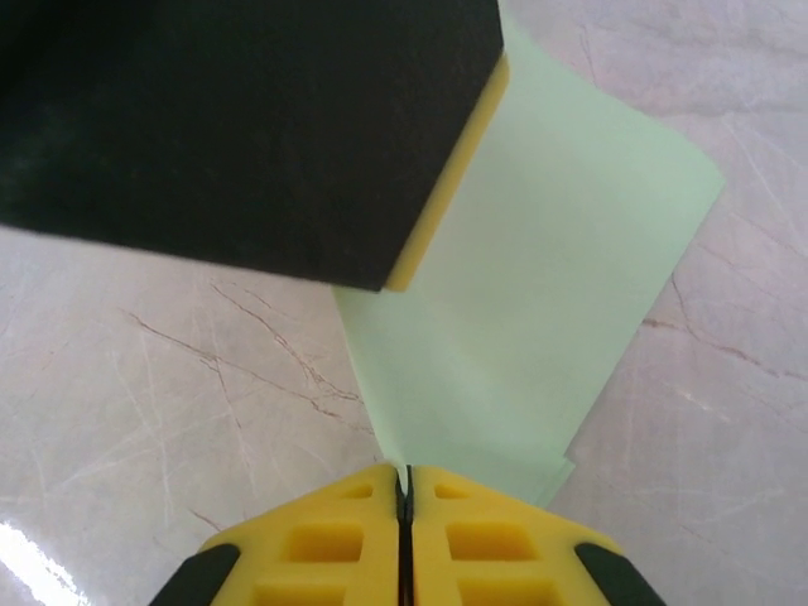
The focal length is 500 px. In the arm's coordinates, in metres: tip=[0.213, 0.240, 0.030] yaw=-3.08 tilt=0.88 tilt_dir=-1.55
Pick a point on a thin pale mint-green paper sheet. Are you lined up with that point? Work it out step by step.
Thin pale mint-green paper sheet: at (484, 365)
Going straight down, the gripper lands at: (400, 498)
Offset right in the image ≈ 0.021 m
Offset up in the image ≈ 0.031 m
Image right, in the arm's axes = (cos(yaw), sin(yaw)) = (cos(-3.08), sin(-3.08)) = (-0.998, -0.062)
Image up, in the arm's axes = (-sin(yaw), cos(yaw)) = (0.062, -0.998)
Move = offset right × image right + offset up × image up = 0.021 × (-0.998, -0.062) + 0.031 × (0.062, -0.998) = (-0.019, -0.032) m
Target = tip + move = (0.213, 0.240) + (-0.019, -0.032) = (0.194, 0.208) m
Distance to move = √((-0.019)² + (-0.032)²) = 0.037 m
Lined up (within 0.02 m)? 0.037 ≥ 0.02, so no
